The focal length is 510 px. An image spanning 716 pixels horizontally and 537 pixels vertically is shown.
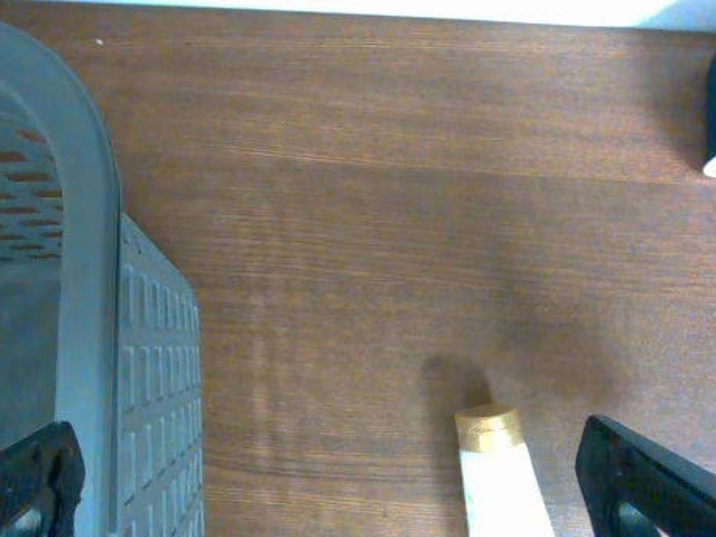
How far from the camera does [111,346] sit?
15.7cm

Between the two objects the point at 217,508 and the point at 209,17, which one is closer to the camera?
the point at 217,508

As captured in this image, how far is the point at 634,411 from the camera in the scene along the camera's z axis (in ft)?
1.398

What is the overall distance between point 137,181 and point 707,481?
18.10 inches

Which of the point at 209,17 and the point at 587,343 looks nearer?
the point at 587,343

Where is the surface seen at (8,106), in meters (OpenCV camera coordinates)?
(-0.137, -0.064, 0.190)

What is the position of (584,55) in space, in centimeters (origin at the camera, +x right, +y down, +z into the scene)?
(21.0, -19.8, 47.7)

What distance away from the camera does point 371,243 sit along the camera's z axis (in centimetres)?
44.2

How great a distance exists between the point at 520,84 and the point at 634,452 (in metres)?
0.448

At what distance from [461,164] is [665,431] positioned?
11.03 inches

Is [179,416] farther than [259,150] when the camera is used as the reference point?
No

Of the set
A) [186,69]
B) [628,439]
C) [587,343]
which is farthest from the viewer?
[186,69]

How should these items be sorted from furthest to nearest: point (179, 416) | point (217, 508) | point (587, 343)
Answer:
point (587, 343), point (217, 508), point (179, 416)

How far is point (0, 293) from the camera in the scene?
16.44 inches

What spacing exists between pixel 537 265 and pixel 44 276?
42.6cm

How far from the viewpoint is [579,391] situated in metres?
0.427

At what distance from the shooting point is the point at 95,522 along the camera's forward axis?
0.145 metres

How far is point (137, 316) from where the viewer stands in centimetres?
22.4

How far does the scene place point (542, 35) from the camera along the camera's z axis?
479mm

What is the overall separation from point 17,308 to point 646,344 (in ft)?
1.758

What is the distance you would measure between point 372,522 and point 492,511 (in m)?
0.095

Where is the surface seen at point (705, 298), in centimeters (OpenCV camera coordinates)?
(29.7, 2.5, 44.3)

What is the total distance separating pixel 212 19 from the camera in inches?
18.62
